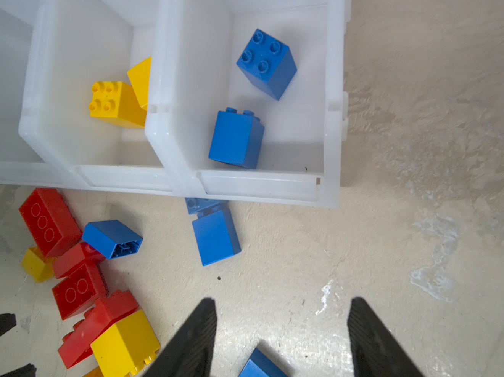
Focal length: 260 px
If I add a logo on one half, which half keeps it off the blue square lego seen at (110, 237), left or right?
Right.

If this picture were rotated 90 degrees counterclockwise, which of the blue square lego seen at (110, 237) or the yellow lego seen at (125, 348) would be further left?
The blue square lego.

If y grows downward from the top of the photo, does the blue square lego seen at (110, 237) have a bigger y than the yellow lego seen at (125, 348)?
No.

